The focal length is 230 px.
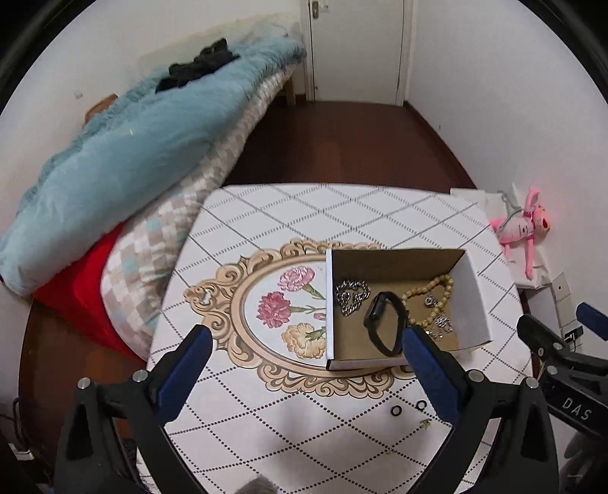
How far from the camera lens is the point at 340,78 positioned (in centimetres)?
162.3

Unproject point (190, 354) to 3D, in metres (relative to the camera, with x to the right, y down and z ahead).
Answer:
(-0.048, 0.040, 0.083)

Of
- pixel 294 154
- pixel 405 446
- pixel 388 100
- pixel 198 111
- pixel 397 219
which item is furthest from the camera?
pixel 388 100

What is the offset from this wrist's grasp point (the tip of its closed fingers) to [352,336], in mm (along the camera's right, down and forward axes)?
(56, 58, 132)

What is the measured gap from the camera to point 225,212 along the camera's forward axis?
392 mm

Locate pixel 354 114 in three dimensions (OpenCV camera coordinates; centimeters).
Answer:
(39.9, -118.1, 162.5)

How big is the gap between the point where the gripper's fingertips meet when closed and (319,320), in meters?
0.154

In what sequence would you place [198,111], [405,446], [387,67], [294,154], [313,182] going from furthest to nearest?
1. [387,67]
2. [294,154]
3. [313,182]
4. [198,111]
5. [405,446]

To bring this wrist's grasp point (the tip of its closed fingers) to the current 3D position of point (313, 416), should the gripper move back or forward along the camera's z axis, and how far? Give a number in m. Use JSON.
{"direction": "forward", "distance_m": 0.083}

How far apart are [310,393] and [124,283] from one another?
1.071 feet

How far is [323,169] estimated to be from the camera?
1176 mm

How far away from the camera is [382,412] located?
209mm

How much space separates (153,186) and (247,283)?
0.896ft

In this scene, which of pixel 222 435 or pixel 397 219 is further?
pixel 397 219

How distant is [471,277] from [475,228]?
0.184 m

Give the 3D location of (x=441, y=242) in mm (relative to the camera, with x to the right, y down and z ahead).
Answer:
(220, -26, 334)

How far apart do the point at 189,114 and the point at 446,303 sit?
60.4 cm

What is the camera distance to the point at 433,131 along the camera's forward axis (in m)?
1.342

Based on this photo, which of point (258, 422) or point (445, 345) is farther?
point (445, 345)

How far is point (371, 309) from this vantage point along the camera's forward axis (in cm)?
25.1

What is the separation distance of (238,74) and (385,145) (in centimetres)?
101.7

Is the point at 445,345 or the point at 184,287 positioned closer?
the point at 445,345

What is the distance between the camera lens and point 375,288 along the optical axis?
11.63 inches

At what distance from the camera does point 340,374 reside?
0.239m

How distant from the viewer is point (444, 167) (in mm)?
1202

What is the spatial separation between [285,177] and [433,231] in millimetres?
942

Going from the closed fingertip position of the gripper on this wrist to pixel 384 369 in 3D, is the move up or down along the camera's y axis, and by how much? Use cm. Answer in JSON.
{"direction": "down", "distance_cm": 9.5}
